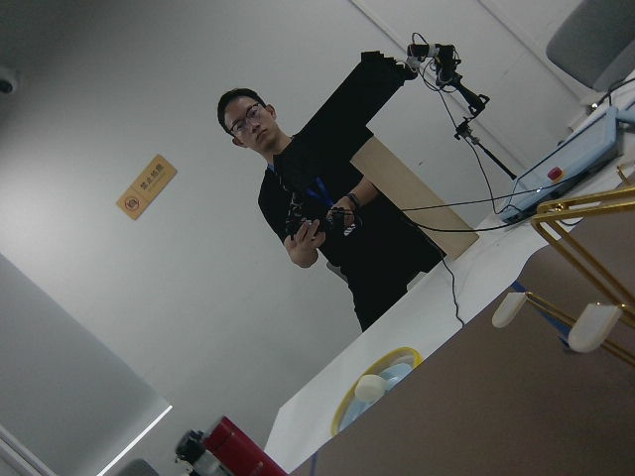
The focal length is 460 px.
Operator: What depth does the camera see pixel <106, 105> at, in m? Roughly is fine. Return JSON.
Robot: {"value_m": 2.53}
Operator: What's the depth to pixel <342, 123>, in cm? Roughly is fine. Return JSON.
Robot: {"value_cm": 121}
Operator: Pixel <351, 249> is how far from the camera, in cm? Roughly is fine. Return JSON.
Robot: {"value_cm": 166}
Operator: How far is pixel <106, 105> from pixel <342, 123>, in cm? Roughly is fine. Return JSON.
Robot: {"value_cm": 185}
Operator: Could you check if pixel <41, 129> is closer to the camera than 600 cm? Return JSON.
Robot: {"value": true}
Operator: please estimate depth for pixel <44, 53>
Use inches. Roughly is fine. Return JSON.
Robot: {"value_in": 99}
